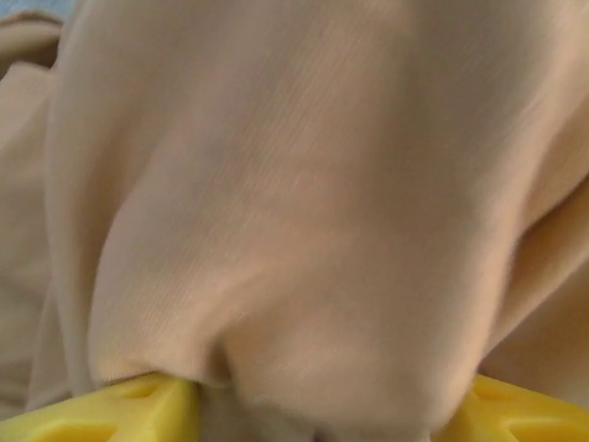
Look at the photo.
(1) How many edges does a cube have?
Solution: Twelve edges
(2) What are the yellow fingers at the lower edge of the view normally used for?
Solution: They are normally used for grasping and holding objects.
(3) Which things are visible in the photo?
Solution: A large piece of tan fabric and two yellow gripper fingers are visible.
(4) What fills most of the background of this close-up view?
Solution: Folded tan cloth
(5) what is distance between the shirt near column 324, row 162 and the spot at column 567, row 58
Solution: 3.3 cm
